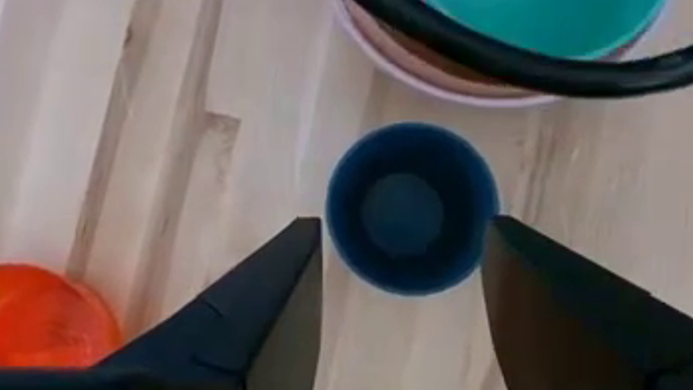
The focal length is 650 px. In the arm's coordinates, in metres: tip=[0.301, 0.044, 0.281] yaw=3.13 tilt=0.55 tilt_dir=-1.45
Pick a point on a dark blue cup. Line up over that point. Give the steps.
Dark blue cup: at (413, 207)
Going straight down, the gripper lands at: (393, 262)
Offset right in the image: about 0.012 m
Offset up in the image: about 0.032 m
Image right, in the arm's axes = (cos(yaw), sin(yaw)) = (cos(3.13), sin(3.13)) = (-1.000, 0.012)
Image up, in the arm's axes = (-sin(yaw), cos(yaw)) = (-0.012, -1.000)
Move = offset right * image right + offset up * image up = 0.012 * (-1.000, 0.012) + 0.032 * (-0.012, -1.000) = (-0.012, -0.032) m
New position = tip + move = (0.301, 0.044) + (-0.012, -0.032) = (0.289, 0.012) m
Length of the move = sqrt((-0.012)^2 + (-0.032)^2) = 0.034 m
Lined up before the move (within 0.02 m)? 0.034 >= 0.02, so no
